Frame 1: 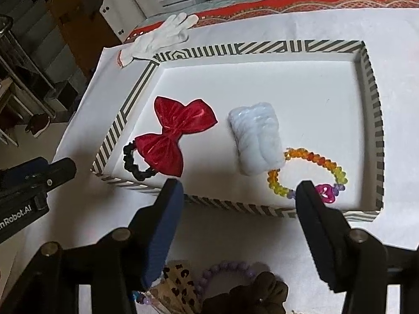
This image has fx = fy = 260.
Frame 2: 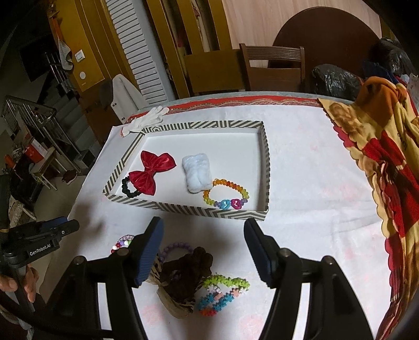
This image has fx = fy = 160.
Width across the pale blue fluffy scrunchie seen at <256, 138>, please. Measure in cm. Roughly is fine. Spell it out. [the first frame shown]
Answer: Four centimetres.
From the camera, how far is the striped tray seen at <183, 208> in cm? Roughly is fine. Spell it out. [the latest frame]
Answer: Twenty-five centimetres.
